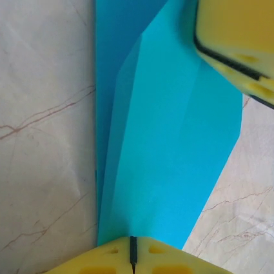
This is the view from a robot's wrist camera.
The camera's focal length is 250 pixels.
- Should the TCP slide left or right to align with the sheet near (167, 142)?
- right
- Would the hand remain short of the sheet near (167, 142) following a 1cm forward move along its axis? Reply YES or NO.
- YES
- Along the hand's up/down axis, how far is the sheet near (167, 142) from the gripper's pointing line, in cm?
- up by 3.4cm
